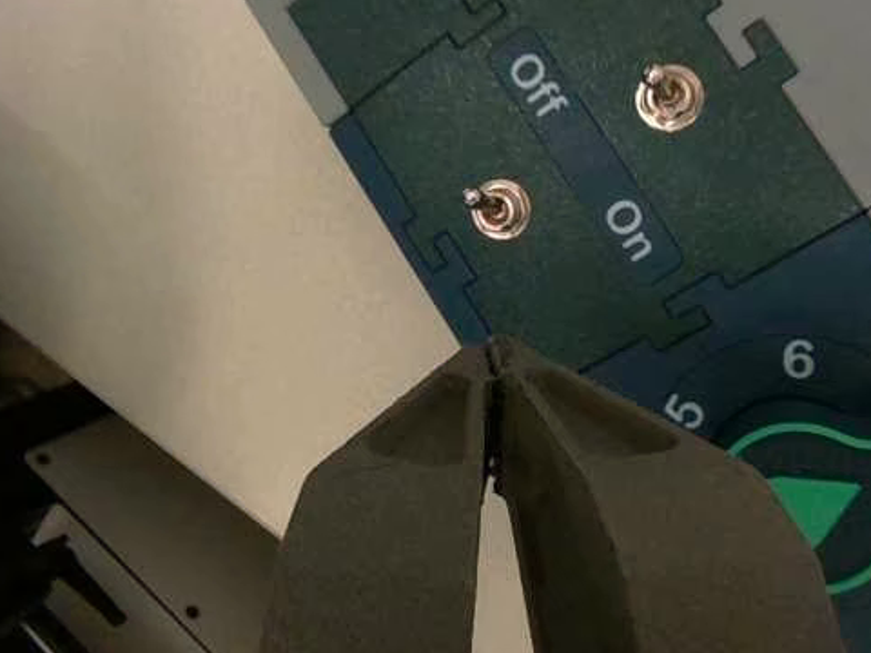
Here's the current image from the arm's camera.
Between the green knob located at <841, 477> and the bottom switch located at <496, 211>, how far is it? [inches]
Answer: 4.3 inches
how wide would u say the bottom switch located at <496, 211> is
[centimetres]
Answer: 1.7 centimetres
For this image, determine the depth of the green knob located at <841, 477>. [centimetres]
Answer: 17.9 centimetres
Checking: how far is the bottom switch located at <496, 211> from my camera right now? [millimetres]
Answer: 221 millimetres
